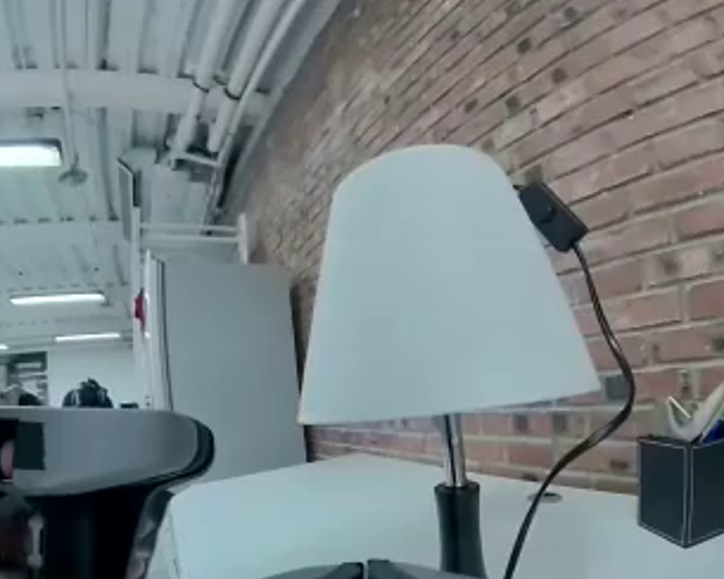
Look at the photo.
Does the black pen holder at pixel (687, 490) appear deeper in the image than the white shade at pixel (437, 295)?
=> Yes.
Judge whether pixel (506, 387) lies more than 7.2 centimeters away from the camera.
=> Yes.
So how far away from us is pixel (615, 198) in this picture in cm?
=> 53.5
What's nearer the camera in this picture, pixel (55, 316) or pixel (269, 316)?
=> pixel (269, 316)
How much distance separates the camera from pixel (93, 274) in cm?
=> 443.7
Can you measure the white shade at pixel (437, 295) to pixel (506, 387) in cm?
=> 5.9
